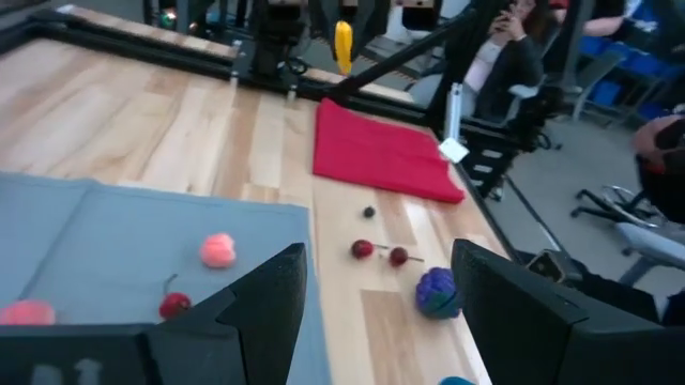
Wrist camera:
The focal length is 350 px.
Distance from the fingertips to the red toy fruit at (177, 303): 0.225 m.
